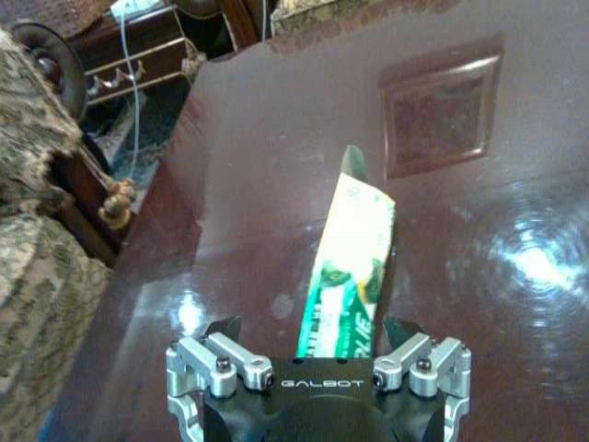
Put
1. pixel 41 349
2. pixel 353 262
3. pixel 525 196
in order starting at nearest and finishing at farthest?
pixel 353 262 → pixel 525 196 → pixel 41 349

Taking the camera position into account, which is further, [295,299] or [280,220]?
[280,220]

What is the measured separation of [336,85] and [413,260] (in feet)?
0.938

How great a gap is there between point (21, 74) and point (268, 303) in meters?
0.767

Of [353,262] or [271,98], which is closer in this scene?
[353,262]

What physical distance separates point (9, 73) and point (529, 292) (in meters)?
0.961

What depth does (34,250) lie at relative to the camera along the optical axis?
603 millimetres

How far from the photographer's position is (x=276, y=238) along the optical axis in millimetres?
337

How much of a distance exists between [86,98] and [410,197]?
3.028 ft

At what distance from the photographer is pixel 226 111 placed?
0.533 meters

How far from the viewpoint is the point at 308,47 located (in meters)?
0.587

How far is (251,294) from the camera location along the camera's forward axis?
0.305 metres

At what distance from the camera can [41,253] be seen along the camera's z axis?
611mm

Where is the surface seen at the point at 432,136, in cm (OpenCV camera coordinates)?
(16.0, -7.8, 35.3)

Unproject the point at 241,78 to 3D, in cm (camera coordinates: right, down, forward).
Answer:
(-11.2, -21.9, 59.5)

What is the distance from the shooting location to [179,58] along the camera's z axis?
3.841 feet

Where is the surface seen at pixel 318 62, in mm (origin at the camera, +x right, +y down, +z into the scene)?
(39, -222, 542)

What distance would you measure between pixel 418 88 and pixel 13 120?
2.702ft

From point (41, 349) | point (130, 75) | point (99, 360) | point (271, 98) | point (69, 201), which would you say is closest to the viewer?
point (99, 360)

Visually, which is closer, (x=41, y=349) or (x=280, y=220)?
(x=280, y=220)

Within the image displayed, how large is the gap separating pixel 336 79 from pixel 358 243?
305 millimetres

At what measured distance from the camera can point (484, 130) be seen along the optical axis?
13.23 inches

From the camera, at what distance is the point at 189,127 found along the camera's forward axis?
0.541 m
